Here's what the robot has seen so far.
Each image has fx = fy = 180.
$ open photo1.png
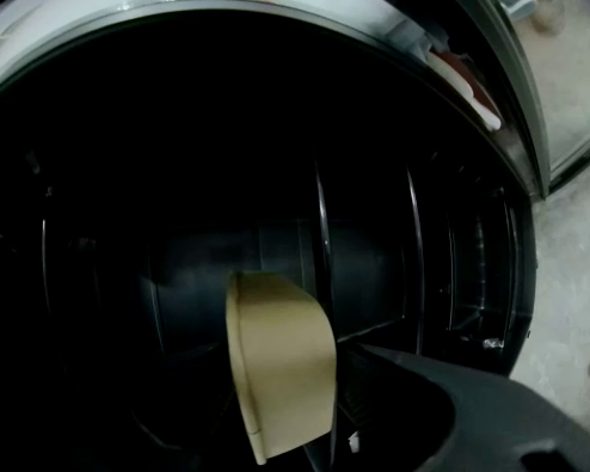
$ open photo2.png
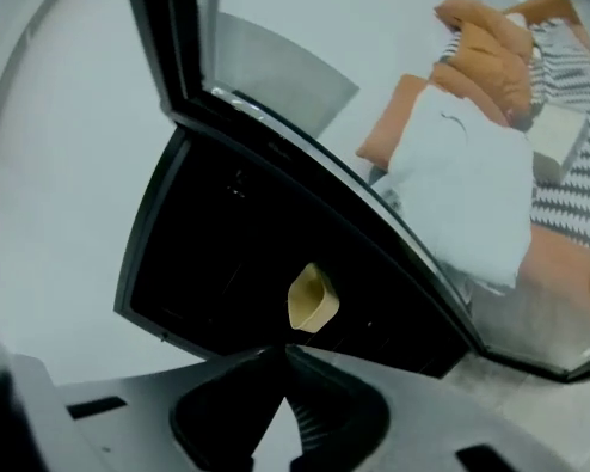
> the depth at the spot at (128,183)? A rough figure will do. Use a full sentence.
The camera sees the spot at (128,183) at a depth of 46 cm.
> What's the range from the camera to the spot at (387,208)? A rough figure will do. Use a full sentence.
The distance from the camera to the spot at (387,208) is 21 cm.
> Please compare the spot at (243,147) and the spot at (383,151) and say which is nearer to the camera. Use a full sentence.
Of the spot at (243,147) and the spot at (383,151), the camera is closer to the spot at (243,147).
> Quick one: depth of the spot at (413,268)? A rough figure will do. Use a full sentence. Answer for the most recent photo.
The estimated depth of the spot at (413,268) from the camera is 23 cm.
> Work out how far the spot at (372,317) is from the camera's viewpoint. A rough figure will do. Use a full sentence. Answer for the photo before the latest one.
From where the picture was taken, the spot at (372,317) is about 39 cm away.
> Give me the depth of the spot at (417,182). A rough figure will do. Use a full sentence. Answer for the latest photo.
From where the picture was taken, the spot at (417,182) is about 31 cm away.
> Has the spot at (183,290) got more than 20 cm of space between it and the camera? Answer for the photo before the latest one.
Yes
